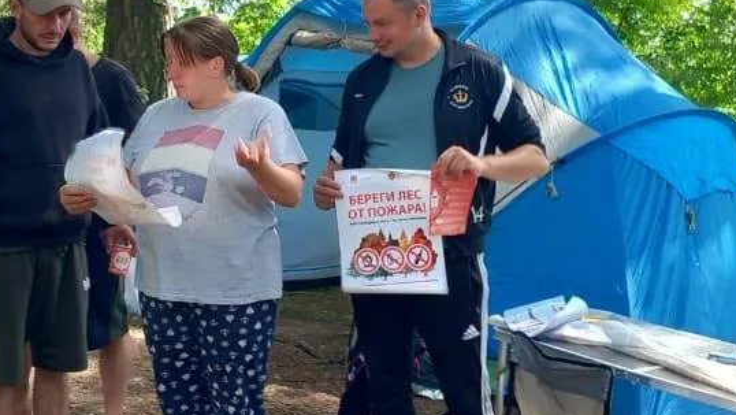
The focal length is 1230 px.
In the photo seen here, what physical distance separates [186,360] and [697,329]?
8.92 ft

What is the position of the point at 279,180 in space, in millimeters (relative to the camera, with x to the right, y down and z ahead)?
(-239, -75, 3310)

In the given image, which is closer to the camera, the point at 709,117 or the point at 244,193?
the point at 244,193

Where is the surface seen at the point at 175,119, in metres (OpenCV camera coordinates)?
(-0.56, -0.25, 3.54)

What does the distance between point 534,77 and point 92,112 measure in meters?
2.45

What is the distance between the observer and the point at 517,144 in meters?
3.64

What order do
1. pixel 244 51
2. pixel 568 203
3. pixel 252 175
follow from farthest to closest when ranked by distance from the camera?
pixel 244 51
pixel 568 203
pixel 252 175

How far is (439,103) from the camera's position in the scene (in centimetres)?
361

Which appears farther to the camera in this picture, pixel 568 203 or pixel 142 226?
pixel 568 203

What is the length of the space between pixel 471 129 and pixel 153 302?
1.05 m

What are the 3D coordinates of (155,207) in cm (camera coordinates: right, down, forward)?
(-58, 0, 333)

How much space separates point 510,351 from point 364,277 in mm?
696

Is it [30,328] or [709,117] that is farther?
[709,117]

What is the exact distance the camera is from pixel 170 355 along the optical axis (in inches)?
140

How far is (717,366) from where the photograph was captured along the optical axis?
12.9 feet

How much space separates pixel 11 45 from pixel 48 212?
53 cm

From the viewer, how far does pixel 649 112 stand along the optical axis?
5724 millimetres

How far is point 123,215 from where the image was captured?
134 inches

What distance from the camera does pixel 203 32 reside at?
3412mm

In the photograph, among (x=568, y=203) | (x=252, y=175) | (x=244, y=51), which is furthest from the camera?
(x=244, y=51)

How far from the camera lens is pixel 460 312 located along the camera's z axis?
11.9ft

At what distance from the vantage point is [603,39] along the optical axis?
6.24 metres

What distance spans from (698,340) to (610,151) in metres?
1.36
